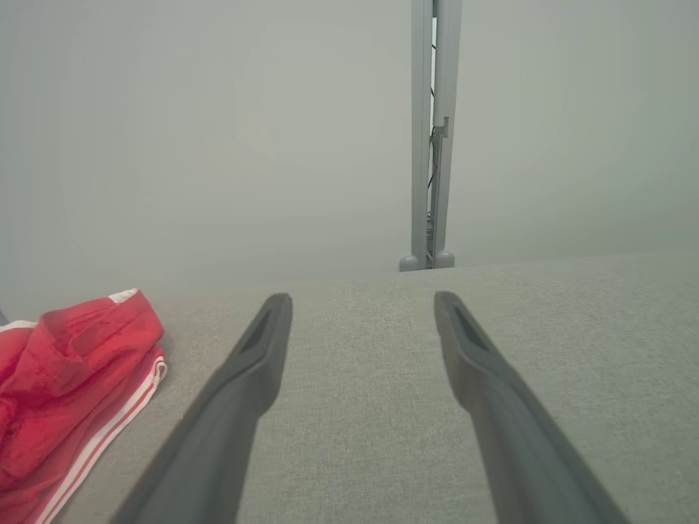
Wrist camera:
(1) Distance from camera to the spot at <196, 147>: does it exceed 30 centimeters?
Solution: yes
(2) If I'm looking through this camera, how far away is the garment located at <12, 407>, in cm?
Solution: The depth is 23.2 centimeters.
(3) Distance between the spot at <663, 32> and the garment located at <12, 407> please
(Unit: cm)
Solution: That's roughly 90.5 centimeters.
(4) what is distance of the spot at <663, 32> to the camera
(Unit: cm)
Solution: Roughly 53.1 centimeters.
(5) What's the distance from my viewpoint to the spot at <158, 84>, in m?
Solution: Roughly 0.588 meters.
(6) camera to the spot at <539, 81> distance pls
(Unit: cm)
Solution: About 57.7 centimeters from the camera.
